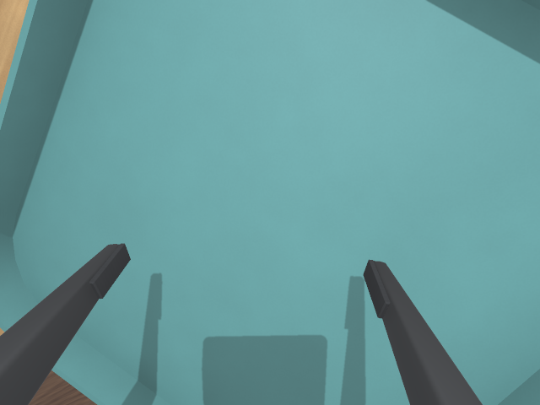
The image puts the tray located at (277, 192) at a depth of 116 millimetres.
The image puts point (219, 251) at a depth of 126 millimetres.
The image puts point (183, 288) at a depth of 134 millimetres.
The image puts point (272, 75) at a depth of 108 millimetres.
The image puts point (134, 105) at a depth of 122 millimetres.
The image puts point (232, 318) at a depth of 131 millimetres.
